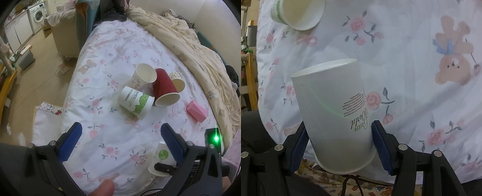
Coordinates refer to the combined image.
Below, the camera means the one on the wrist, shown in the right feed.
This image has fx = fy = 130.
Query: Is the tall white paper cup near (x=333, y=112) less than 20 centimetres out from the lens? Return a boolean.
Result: true
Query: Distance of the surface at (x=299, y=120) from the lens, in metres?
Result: The surface at (x=299, y=120) sits about 0.195 metres away.
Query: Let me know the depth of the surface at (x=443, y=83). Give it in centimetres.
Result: Around 11.0 centimetres.
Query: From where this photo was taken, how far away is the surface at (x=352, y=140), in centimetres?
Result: 9.1 centimetres.
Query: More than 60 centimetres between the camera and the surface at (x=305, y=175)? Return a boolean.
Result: false
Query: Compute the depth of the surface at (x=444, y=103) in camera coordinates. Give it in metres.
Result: Close to 0.112 metres.
